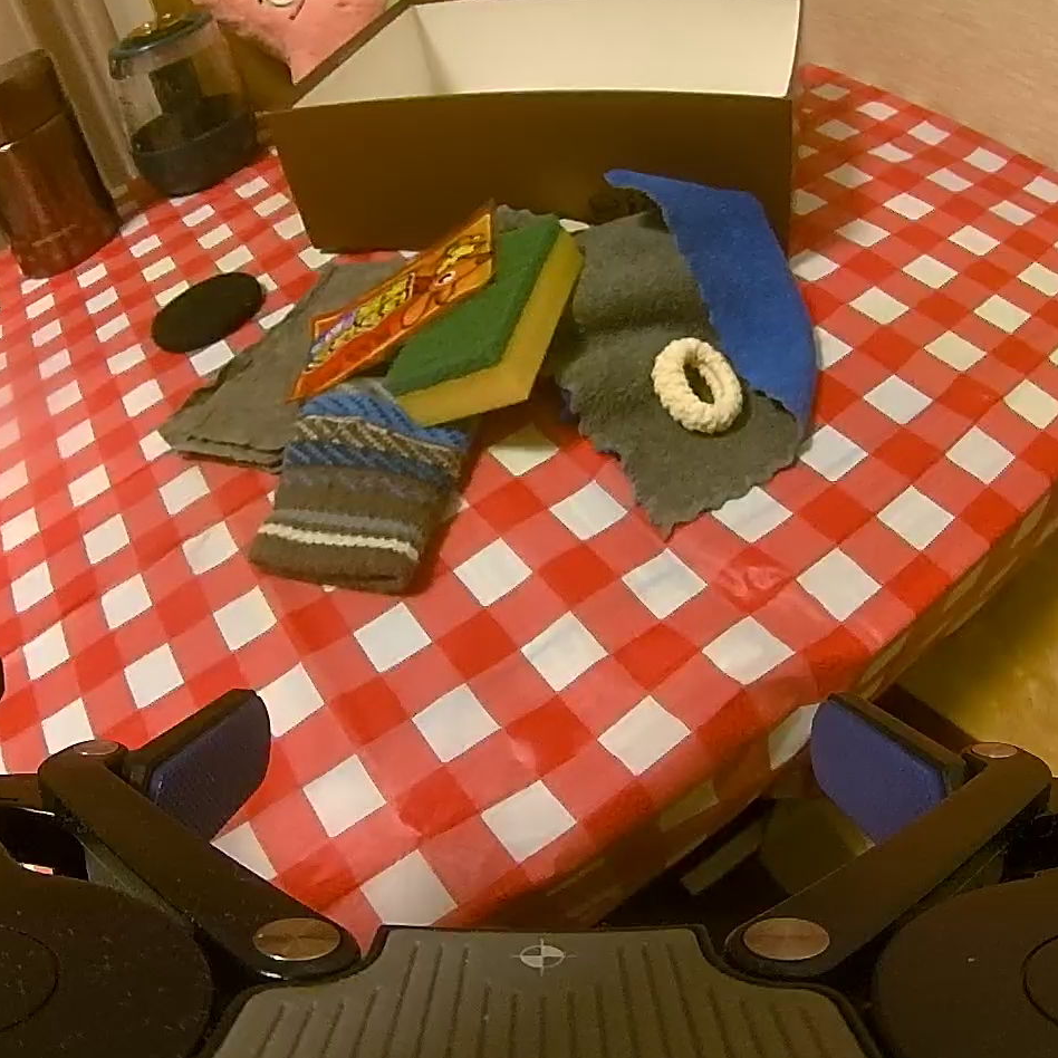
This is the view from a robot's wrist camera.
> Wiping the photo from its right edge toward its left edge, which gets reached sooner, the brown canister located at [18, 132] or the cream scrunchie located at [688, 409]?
the cream scrunchie
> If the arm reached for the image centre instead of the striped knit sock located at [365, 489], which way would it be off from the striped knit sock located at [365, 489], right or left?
right
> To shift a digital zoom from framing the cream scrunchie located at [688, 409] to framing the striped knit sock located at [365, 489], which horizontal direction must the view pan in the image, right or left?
left
